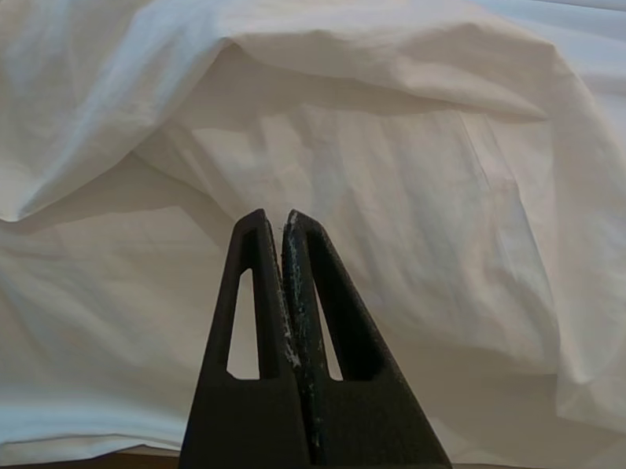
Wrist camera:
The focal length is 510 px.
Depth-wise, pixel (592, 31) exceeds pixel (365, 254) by 4.4 inches.
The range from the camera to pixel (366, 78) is 10.0 inches.
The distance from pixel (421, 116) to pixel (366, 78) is 1.6 inches.
